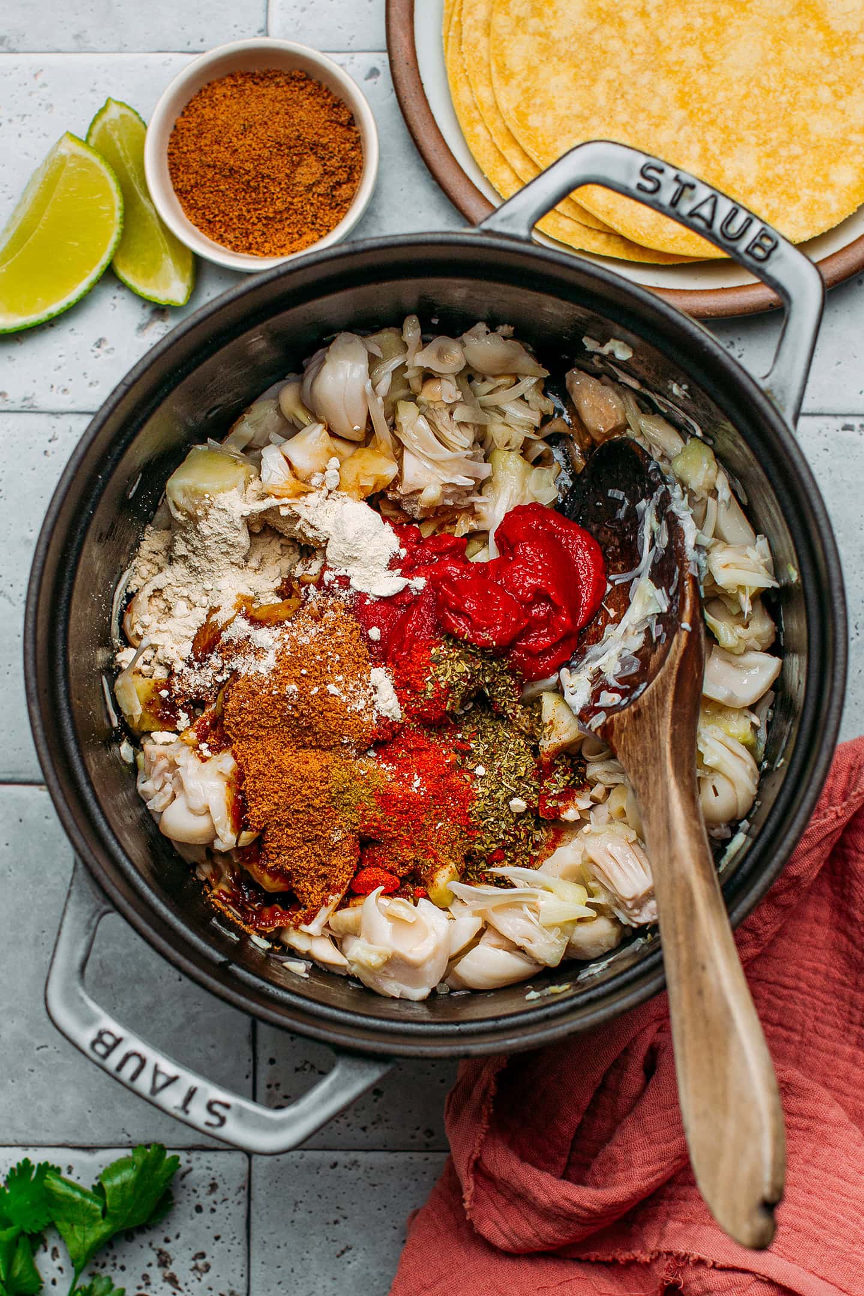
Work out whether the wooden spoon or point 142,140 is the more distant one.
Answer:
point 142,140
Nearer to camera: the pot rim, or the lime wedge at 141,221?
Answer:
the pot rim
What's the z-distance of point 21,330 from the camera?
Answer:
48.9 cm
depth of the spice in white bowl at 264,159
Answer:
47.4 cm
